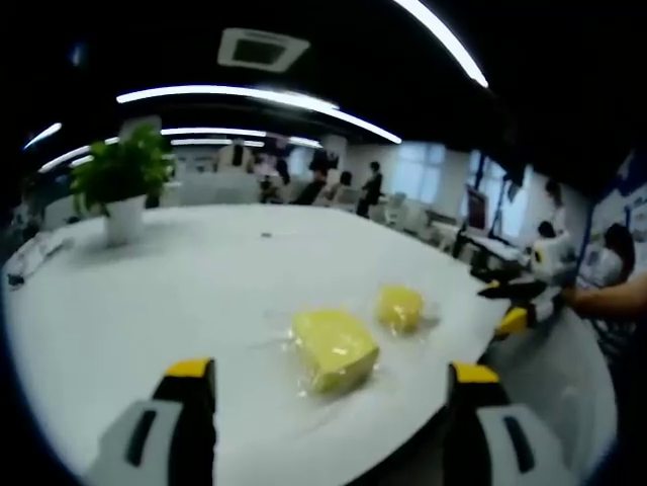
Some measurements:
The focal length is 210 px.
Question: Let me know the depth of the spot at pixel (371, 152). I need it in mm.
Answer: 5376 mm

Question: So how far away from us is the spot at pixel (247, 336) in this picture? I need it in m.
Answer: 0.236 m

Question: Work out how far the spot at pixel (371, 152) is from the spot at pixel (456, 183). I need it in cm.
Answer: 262.1 cm

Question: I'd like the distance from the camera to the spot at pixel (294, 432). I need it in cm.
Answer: 13.8 cm

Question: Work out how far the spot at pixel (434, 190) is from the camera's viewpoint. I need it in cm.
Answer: 429.0 cm

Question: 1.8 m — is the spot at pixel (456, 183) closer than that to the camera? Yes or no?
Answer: No

